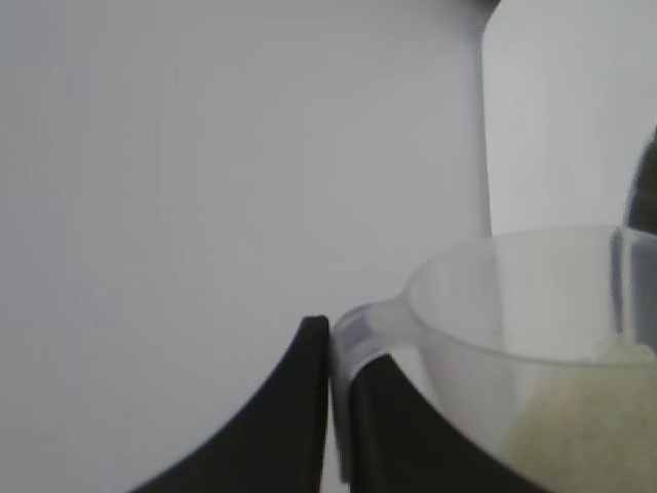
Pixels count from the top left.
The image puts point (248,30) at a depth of 21.8 in.
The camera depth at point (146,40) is 19.6 in.
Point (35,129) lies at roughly 17.0 in from the camera.
